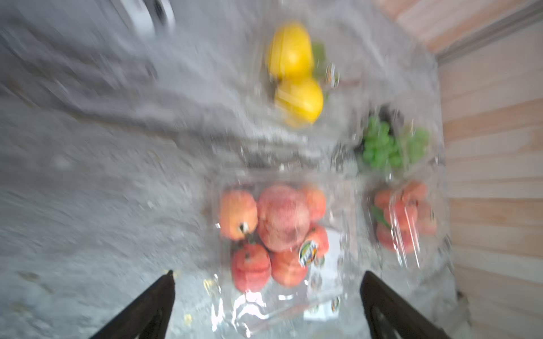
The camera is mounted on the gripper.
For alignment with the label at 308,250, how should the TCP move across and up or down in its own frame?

1.8 inches right, 3.1 inches down

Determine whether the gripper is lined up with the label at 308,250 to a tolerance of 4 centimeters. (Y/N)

N

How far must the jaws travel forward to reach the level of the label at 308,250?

3.5 inches

